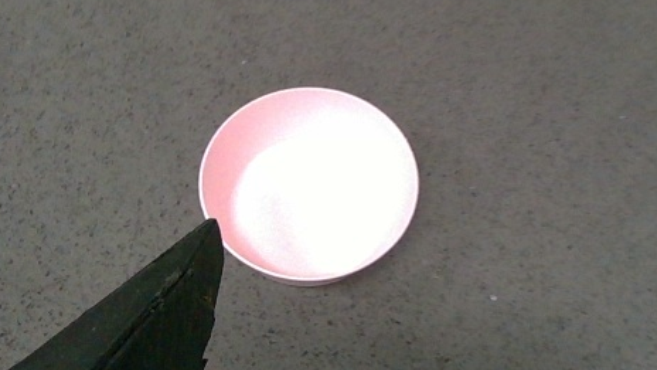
[request] How deep is the bowl near (307, 172) relative to the fingertips, in the gripper's pointing direction? (Unit: inches)
[reply] 8.7
[request] Side of the bowl near (307, 172) with respect to the end effector: left or right?
[reply] left
